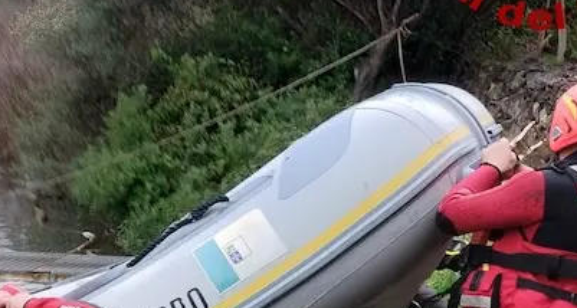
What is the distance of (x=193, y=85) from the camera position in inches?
576

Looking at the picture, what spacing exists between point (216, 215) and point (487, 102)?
10598 mm

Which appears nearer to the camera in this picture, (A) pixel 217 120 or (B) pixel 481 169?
(B) pixel 481 169

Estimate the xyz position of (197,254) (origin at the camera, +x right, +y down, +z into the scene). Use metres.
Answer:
(-0.29, 0.32, 3.28)

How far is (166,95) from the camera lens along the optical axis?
1478 centimetres

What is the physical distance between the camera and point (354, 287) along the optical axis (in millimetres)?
3141

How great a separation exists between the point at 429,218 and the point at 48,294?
1413 mm

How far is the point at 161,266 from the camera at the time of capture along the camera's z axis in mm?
3305

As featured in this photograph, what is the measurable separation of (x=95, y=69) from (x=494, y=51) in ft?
19.8

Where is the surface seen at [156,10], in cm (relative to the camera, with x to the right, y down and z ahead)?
(-202, -218, 1557)

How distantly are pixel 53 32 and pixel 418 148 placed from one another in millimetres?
14114

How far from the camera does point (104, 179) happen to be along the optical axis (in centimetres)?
1428

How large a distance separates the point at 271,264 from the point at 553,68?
9.49 m

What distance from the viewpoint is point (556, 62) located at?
12.5 metres

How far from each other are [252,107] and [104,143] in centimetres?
261

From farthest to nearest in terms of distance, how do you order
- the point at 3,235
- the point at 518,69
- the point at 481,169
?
the point at 3,235
the point at 518,69
the point at 481,169

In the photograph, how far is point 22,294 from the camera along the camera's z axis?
3.25 meters

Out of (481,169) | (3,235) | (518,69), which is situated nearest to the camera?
(481,169)

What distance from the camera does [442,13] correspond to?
14216 mm

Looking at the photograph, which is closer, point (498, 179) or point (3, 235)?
point (498, 179)

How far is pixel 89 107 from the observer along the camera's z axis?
16108mm

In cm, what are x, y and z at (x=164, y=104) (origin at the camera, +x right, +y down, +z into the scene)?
(-178, -71, 1464)

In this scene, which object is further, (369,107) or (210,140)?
(210,140)
